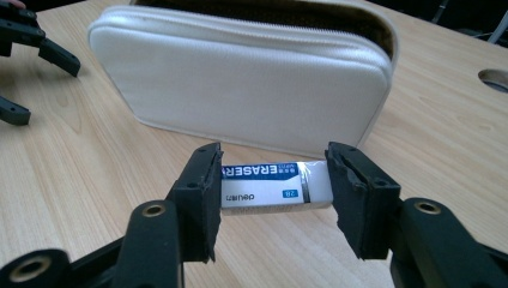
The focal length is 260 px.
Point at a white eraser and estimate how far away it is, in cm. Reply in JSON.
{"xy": [272, 190], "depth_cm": 9.5}
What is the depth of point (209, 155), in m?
0.092
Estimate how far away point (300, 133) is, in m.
0.198
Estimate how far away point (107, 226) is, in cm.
18.2
